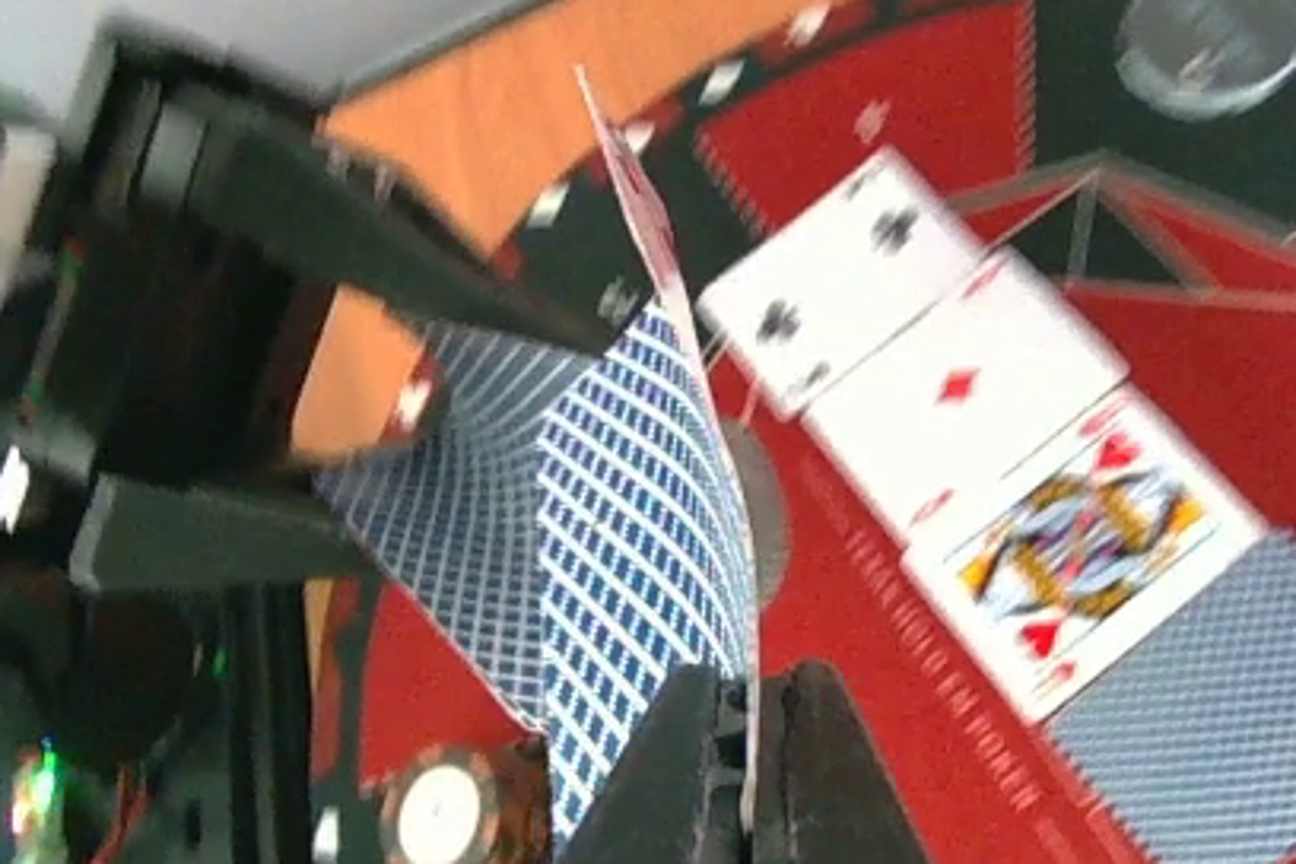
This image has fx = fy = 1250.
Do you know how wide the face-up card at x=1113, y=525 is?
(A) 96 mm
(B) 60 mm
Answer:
B
